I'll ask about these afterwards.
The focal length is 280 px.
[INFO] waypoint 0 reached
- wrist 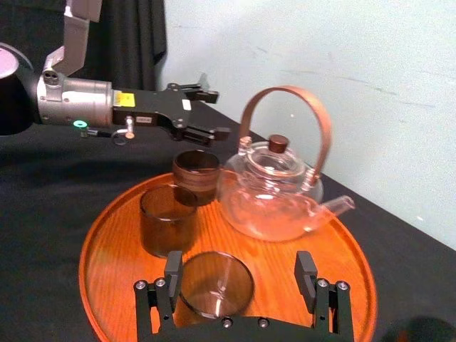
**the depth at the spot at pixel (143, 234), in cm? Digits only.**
32

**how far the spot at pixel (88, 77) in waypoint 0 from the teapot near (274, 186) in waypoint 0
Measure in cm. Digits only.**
93

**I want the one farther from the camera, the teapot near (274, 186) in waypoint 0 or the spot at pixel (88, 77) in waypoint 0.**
spot at pixel (88, 77) in waypoint 0

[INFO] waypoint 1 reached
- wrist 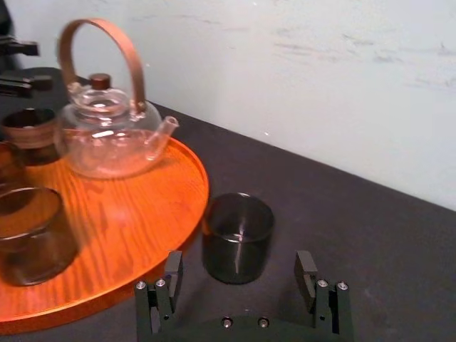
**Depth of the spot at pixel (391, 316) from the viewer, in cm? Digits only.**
24

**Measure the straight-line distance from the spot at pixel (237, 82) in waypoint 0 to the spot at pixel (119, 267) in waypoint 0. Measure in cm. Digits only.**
55

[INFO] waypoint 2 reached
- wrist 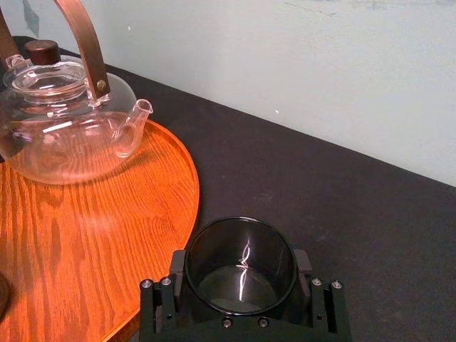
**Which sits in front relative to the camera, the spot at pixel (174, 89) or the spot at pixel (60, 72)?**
spot at pixel (60, 72)

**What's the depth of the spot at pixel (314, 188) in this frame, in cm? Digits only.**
30

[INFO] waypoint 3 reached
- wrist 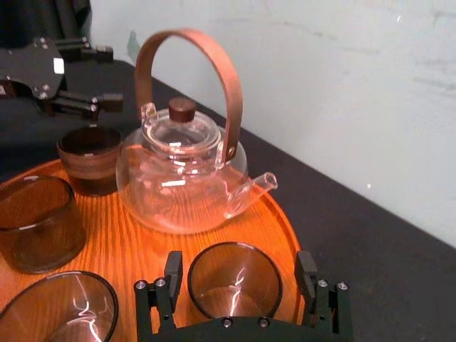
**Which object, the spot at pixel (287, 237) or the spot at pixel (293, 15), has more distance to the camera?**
spot at pixel (293, 15)

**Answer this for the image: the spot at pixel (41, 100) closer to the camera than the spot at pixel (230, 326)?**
no

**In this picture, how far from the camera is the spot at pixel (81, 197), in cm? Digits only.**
32

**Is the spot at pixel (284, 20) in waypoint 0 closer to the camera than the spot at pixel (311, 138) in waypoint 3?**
no

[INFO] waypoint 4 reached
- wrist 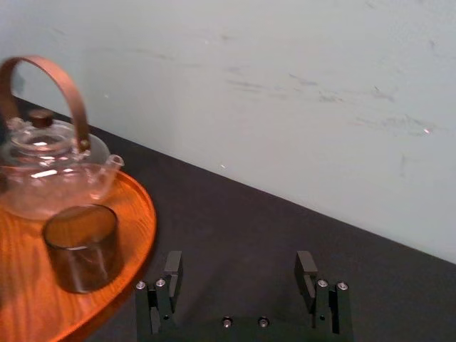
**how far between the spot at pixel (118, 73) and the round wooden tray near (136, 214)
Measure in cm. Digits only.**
32

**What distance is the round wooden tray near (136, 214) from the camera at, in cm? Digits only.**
38

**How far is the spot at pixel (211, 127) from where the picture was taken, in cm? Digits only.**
48

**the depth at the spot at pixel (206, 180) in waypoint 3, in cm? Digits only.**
27

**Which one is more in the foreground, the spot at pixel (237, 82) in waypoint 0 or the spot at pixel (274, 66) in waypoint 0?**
spot at pixel (274, 66) in waypoint 0

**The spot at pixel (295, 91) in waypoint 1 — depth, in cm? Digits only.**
44

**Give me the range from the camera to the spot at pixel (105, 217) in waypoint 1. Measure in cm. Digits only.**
32

